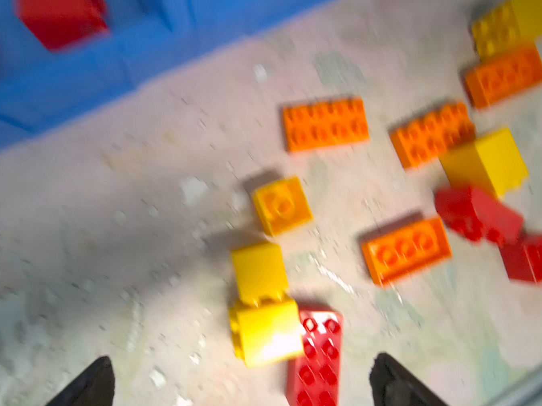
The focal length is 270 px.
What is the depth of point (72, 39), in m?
0.18
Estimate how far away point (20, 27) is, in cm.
18.8
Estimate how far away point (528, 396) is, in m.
0.23
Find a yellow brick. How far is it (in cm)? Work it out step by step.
Position in the image: (485, 164)
Opposite edges: (472, 141), (498, 197)
Size in the image = sqrt((498 - 472)**2 + (197 - 141)**2) = 62 px
Actual size ~ 4.3 cm
Distance from the camera = focal length * actual size / size in the image = 270 * 4.3 / 62 = 18.7 cm
